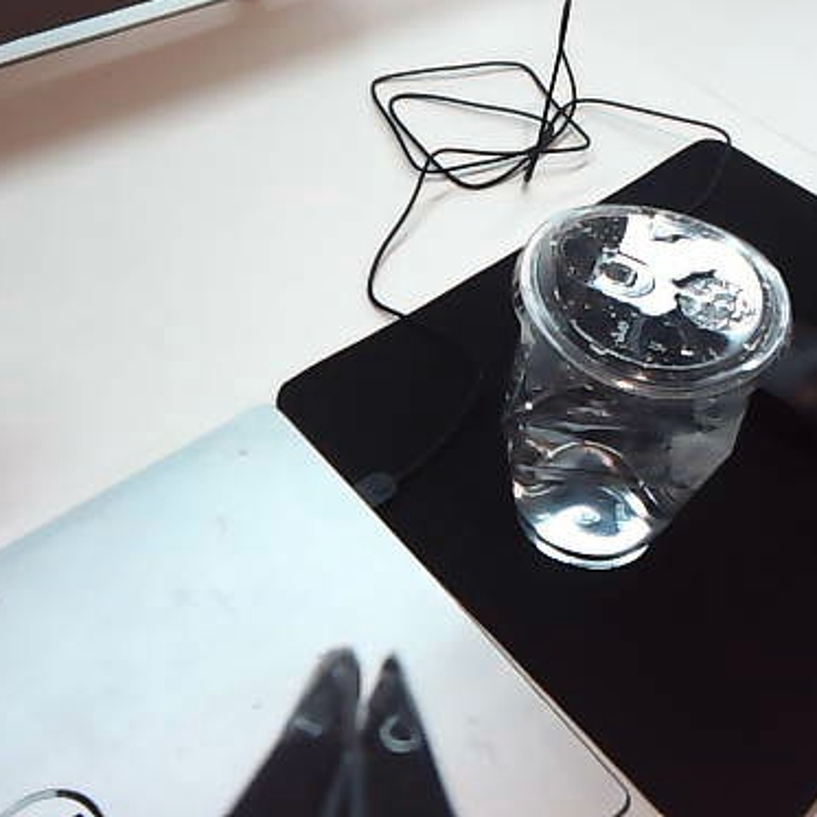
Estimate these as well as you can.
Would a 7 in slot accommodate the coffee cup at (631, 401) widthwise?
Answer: yep
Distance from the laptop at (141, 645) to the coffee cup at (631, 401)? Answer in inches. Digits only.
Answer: 8.1
